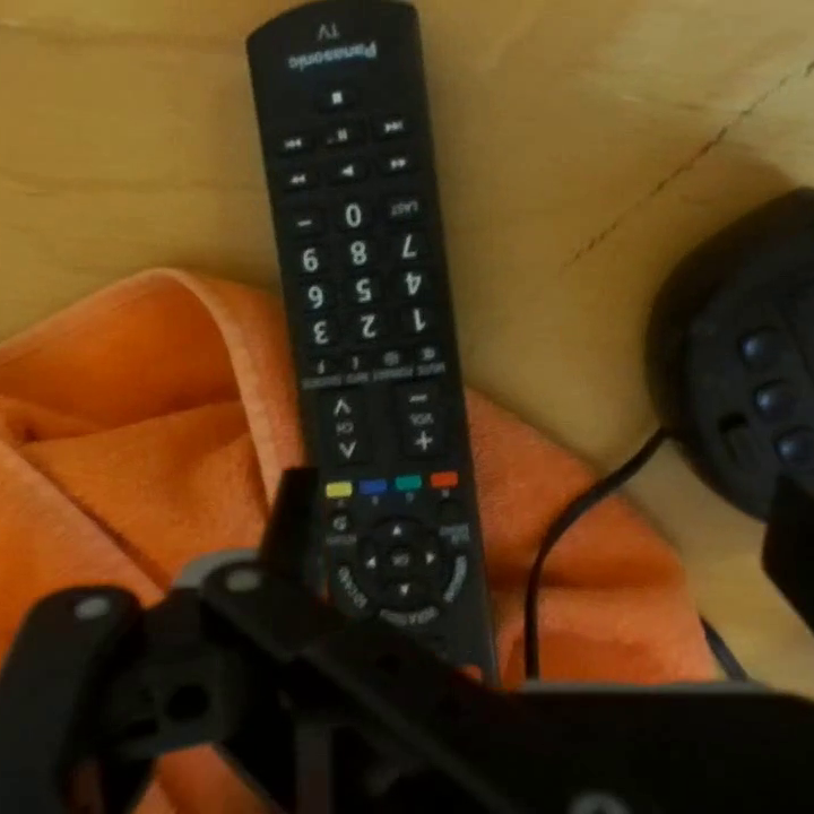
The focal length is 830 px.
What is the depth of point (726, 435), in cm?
23.5
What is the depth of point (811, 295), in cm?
22.2
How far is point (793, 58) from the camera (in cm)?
23.6
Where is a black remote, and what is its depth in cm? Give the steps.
Position in the image: (338, 77)
Edges: (294, 355), (455, 335)
Size in the image = sqrt((455 - 294)^2 + (355 - 335)^2) = 162 px
True size: about 4.7 cm
Depth = focal length * true size / size in the image = 830 * 4.7 / 162 = 24.1 cm
